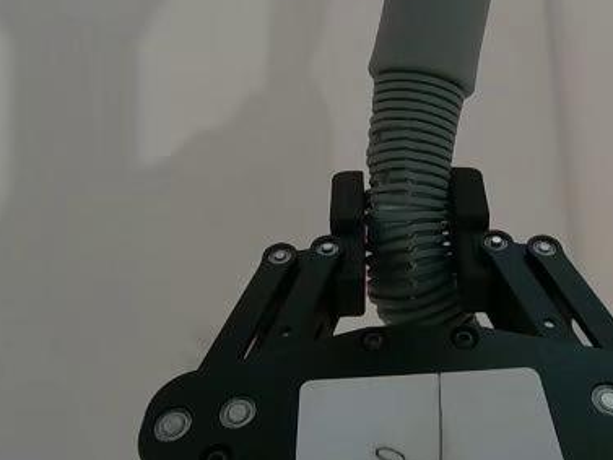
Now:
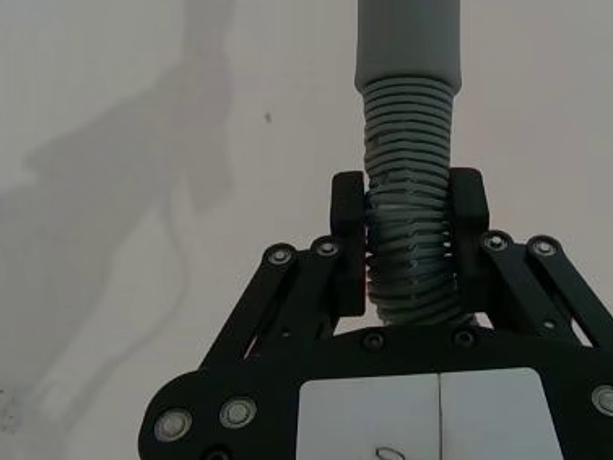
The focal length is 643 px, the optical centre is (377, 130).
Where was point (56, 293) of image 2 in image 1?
[203, 269]
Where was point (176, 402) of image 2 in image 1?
on the gripper
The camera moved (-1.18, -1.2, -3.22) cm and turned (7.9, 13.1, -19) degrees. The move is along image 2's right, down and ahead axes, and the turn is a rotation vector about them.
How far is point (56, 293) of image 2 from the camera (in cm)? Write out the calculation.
In image 1: (203, 269)
Lens distortion: small
With the camera's turn undone = (203, 269) rotated by (-7.9, -13.1, 19) degrees = (-35, 283)
Disparity in x = -35 - 56 = -91 px
Pixels from centre = -35 - 377 = -412 px
Depth = (focal length × move right - pixels from centre × move ahead) / disparity = (643 × (-1.18) - (-412) × (-3.22)) / (-91) = (-758.74 - 1326.64) / (-91) = -2085.38 / (-91) = 22.9 cm
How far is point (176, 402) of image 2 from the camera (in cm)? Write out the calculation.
In image 1: it moves with the camera, so can't triangulate
Depth by eye ≈ 10.7 cm
